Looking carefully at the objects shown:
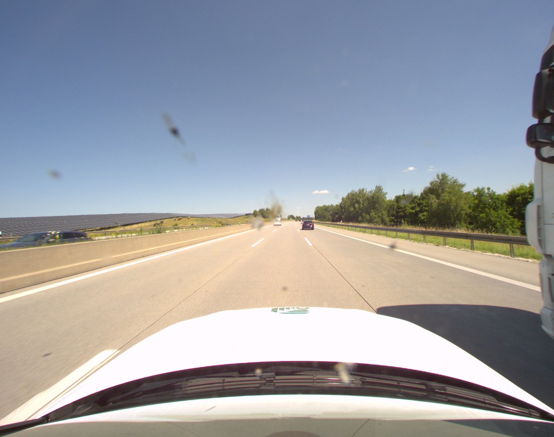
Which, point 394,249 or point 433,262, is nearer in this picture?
point 433,262

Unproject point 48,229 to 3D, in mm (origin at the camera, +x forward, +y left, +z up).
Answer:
(59190, 54399, -2675)

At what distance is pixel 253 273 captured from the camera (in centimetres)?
673

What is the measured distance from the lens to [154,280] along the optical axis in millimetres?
6274

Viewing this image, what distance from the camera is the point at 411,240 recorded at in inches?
630

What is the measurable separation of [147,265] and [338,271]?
6.46 m

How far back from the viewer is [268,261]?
337 inches

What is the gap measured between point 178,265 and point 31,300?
12.0 ft

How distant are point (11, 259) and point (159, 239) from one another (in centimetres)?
632

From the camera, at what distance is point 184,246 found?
47.1 ft

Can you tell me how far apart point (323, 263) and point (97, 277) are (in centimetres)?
675

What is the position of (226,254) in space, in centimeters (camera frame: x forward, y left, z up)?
(1067, 222, -159)

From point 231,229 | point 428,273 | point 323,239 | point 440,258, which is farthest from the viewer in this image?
point 231,229

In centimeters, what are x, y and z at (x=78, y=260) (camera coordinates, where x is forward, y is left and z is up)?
(747, 599, -127)

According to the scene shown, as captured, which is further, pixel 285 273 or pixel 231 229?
pixel 231 229

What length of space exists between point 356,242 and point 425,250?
15.6 feet

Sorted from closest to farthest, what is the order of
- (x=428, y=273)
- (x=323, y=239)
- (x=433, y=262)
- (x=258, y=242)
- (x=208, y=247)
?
(x=428, y=273) → (x=433, y=262) → (x=208, y=247) → (x=258, y=242) → (x=323, y=239)

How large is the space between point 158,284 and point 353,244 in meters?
10.6

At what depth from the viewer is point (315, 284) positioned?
18.1 ft

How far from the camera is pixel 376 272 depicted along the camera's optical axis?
6525 millimetres

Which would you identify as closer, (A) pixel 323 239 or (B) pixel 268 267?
(B) pixel 268 267

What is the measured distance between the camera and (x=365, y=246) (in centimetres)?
1261

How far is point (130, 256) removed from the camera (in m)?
9.73
